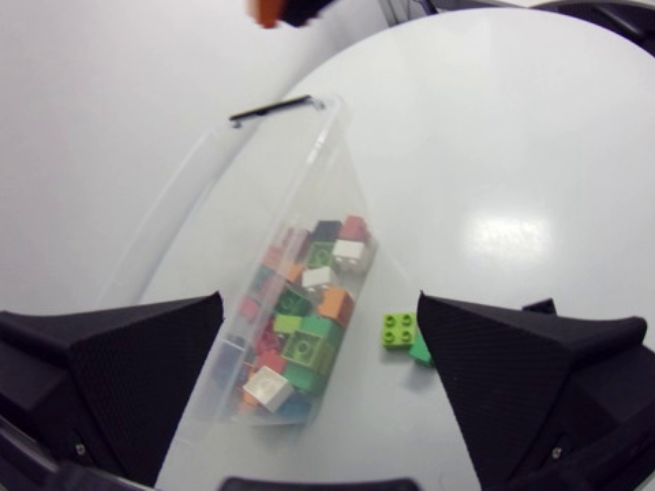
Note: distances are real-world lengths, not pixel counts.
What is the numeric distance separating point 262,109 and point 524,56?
539 mm

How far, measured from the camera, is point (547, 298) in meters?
0.239

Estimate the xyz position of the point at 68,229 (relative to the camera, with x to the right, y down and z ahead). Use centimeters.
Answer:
(-43.8, -1.7, 39.0)

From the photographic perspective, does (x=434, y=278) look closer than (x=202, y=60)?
Yes

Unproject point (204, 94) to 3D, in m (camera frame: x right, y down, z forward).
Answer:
(-0.262, -0.317, 0.563)

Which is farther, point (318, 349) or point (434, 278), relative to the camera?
point (434, 278)

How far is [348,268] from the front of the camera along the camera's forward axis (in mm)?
299

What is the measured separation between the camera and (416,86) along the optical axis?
51.6 centimetres

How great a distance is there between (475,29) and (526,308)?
71.2cm

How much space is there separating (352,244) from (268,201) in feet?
0.507

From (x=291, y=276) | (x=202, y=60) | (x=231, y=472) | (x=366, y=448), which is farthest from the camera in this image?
(x=202, y=60)

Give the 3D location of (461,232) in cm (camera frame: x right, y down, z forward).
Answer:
(14.9, -1.3, 32.1)

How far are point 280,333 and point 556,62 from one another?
0.650 metres

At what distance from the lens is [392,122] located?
0.480 meters

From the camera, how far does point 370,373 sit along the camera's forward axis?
0.281m

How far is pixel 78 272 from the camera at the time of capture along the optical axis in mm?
415

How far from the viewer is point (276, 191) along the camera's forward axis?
1.277ft

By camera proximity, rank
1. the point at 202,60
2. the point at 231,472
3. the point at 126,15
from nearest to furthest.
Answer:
the point at 231,472, the point at 126,15, the point at 202,60

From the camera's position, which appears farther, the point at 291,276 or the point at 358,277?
the point at 358,277

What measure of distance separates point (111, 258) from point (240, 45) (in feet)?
1.819

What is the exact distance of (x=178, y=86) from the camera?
19.99 inches

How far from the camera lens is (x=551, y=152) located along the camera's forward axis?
31.5cm

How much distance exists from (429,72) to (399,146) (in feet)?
0.762
